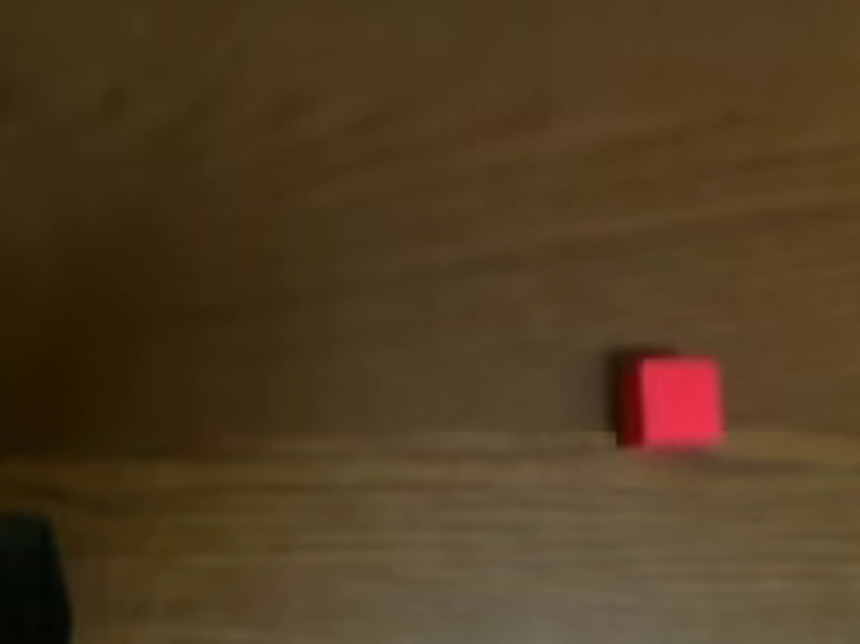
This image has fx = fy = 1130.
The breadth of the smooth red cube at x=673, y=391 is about 3.2 cm.
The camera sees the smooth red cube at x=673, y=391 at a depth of 36.4 cm.
